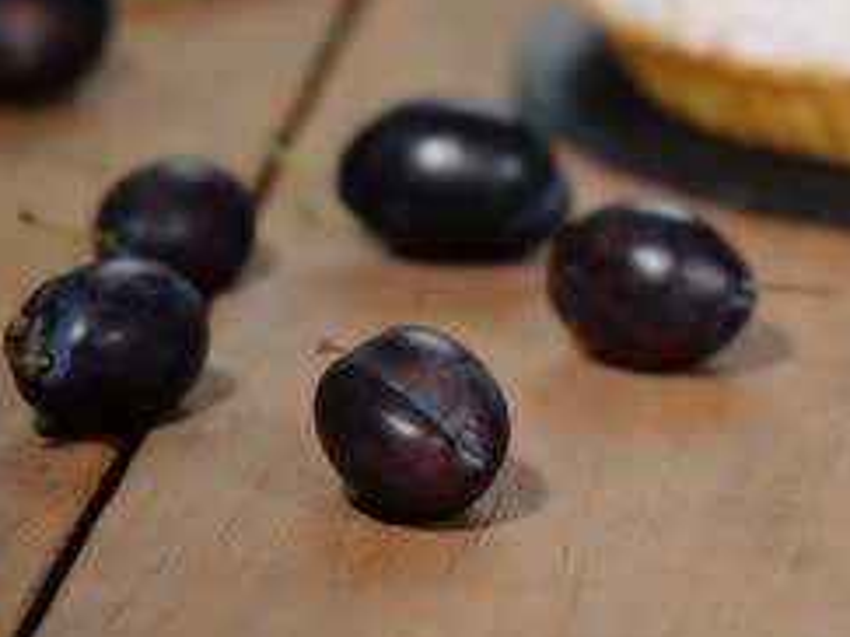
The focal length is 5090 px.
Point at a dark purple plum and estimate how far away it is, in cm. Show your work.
Location: (452, 183)
Edge pixels: (337, 166), (568, 201)
Size in pixels = sqrt((568 - 337)^2 + (201 - 166)^2) = 234 px
Real size: about 5.1 cm
Distance from the camera = focal length * real size / size in pixels = 5090 * 5.1 / 234 = 110.9 cm
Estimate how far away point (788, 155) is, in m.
1.174
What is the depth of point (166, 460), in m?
1.004
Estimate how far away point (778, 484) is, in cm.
98.9
